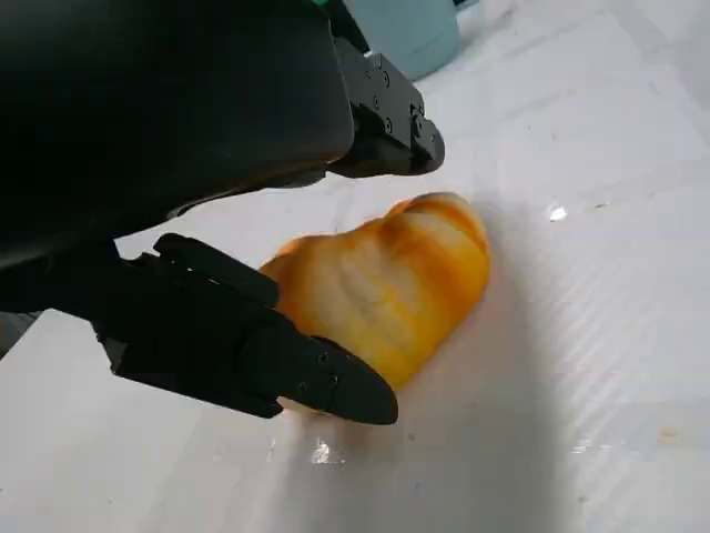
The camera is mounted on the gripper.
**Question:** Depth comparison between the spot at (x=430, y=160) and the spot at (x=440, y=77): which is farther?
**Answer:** The spot at (x=440, y=77).

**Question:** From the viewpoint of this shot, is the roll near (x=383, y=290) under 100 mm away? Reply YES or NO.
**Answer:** NO.

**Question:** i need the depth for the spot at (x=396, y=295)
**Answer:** 148 mm.

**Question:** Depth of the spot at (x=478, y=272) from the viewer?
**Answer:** 160 mm.

